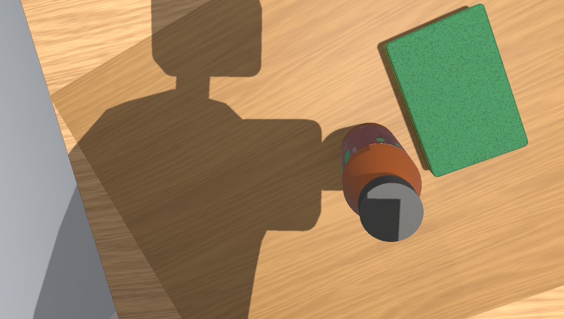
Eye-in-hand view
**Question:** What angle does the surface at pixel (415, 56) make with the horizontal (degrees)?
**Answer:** 0

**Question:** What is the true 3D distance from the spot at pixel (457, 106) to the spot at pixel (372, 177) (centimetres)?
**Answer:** 11.8

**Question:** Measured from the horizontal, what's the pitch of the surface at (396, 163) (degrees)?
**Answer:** 72

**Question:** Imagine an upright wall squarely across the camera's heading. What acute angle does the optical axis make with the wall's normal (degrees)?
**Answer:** 75

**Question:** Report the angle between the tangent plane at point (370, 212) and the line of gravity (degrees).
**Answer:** 90

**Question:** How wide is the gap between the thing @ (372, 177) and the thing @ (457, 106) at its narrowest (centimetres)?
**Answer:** 1.4

